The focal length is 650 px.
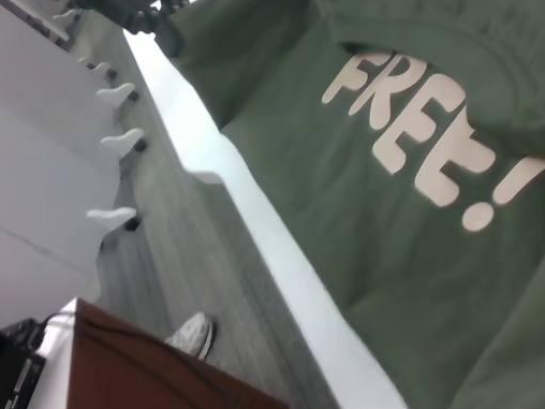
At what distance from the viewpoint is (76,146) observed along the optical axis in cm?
195.1

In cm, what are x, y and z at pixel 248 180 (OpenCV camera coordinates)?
(-1.6, -1.6, 42.9)

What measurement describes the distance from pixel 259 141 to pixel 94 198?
1.521 metres

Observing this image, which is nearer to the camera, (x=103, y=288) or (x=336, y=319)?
(x=336, y=319)

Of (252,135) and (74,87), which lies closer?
(252,135)

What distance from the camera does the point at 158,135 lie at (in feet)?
6.689

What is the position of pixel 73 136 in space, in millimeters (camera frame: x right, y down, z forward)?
(-604, -206, 1985)

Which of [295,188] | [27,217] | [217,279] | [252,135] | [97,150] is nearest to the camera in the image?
[295,188]

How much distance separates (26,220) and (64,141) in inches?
14.78

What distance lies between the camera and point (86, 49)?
311.8 centimetres

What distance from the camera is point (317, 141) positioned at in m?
0.391

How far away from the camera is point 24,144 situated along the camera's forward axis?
1.791 metres

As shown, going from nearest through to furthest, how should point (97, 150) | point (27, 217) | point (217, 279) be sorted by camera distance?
point (217, 279) < point (27, 217) < point (97, 150)

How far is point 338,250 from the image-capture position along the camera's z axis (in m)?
0.324

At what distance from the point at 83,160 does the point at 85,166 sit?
0.027 meters

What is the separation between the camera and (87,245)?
1.774 m

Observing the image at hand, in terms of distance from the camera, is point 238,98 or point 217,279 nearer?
point 238,98

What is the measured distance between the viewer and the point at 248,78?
473mm

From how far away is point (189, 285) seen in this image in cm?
148.8

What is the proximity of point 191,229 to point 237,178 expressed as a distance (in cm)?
118.2

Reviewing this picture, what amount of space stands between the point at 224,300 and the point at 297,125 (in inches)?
39.16

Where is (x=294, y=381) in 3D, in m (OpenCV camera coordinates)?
(0.038, 0.305, 1.131)

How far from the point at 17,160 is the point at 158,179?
1.233ft
